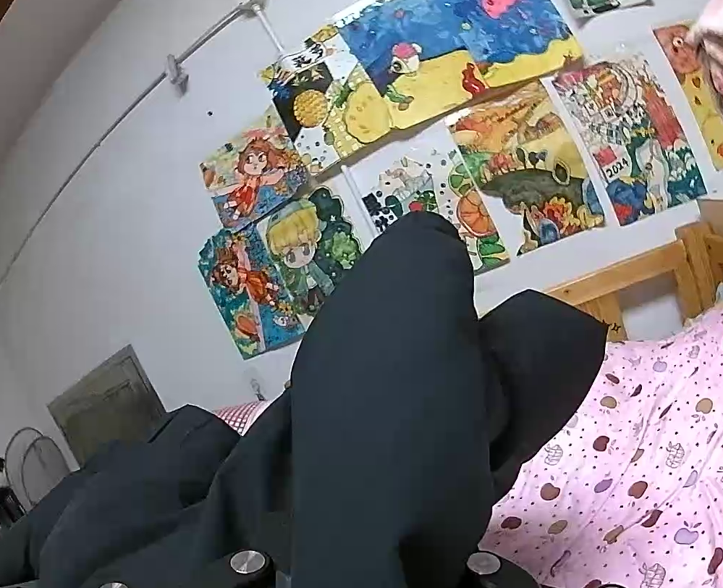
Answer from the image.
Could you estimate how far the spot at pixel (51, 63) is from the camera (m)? 1.26 metres
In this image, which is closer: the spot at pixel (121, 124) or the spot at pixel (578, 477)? the spot at pixel (578, 477)
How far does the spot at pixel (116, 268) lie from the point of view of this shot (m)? 1.44 metres
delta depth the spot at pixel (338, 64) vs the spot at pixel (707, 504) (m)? 0.82 metres
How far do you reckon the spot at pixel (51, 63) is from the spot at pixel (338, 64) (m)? 1.23 metres
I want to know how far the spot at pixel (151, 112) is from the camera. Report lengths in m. 1.24 metres
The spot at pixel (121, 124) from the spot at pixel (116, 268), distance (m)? 0.52 metres
